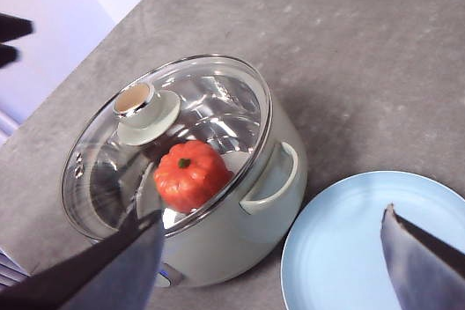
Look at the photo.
Q1. In OpenGL-style texture coordinates with v = 0 at the bottom of the image, which has the smaller v, the lid or the orange pumpkin?
A) the lid
B) the orange pumpkin
A1. B

Q2. If the robot collected items in top-down order as shown in the photo, which of the lid or the orange pumpkin would be collected later?
A) the lid
B) the orange pumpkin
A2. B

Q3. Which direction in the picture, left or right, would the lid travel if it were pushed directly away from the gripper?
A) right
B) left
A3. B

